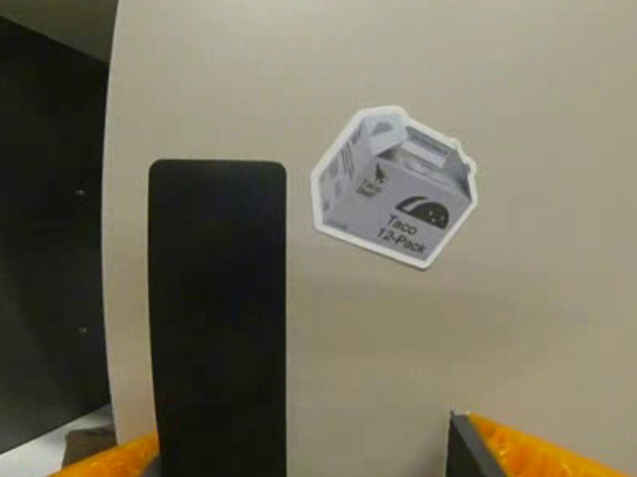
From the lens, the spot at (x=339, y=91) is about 16.0 centimetres away.
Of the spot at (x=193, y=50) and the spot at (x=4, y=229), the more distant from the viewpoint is the spot at (x=4, y=229).
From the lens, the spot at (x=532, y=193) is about 16.1 centimetres away.
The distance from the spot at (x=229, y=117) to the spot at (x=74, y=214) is 39.6 centimetres.
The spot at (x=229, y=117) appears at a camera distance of 16.2 centimetres.
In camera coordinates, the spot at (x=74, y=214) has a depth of 49.1 centimetres.
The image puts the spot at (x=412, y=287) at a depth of 16.3 centimetres.
